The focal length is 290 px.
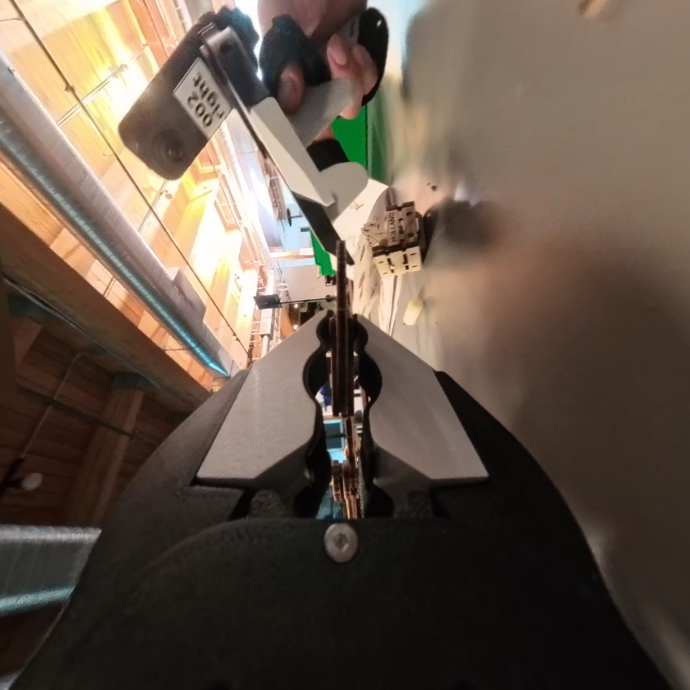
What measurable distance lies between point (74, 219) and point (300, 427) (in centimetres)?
306.7

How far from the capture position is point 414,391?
0.287ft

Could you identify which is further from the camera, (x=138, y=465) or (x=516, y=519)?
(x=138, y=465)

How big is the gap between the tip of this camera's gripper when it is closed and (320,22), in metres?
0.189

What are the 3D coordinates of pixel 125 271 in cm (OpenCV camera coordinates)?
(-197.8, -66.7, 261.4)

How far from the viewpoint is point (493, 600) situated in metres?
0.044

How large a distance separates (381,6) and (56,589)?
3205 millimetres

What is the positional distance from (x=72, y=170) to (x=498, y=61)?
118.77 inches

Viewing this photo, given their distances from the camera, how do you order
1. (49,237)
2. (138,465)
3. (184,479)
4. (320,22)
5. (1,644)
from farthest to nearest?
(138,465)
(49,237)
(1,644)
(320,22)
(184,479)

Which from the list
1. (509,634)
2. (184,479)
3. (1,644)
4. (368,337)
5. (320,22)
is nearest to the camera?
(509,634)

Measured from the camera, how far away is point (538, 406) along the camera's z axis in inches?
3.06

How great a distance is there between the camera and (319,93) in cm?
17.1

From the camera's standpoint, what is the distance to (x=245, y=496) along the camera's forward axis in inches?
2.41

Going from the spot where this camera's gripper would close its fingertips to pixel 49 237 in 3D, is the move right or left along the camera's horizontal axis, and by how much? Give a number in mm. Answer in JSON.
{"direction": "left", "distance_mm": 2775}

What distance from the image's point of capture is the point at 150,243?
3945mm

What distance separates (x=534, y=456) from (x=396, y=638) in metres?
0.061

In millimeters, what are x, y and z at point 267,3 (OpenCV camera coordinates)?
(-45, -199, 168)

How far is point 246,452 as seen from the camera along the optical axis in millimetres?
69

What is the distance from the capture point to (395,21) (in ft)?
0.644

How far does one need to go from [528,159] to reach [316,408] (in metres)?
0.084

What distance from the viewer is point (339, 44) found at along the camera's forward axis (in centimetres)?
18.0

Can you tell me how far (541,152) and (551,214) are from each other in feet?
0.050

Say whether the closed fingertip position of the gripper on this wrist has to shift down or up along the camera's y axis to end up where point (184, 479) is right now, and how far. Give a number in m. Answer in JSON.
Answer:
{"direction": "down", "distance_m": 0.045}

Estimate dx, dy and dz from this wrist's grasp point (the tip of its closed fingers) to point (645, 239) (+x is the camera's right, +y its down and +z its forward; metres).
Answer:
(0.048, -0.002, -0.106)

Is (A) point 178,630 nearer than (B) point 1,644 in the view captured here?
Yes

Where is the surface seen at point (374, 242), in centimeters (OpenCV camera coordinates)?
(1.7, -5.7, 16.2)

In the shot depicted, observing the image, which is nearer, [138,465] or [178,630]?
[178,630]
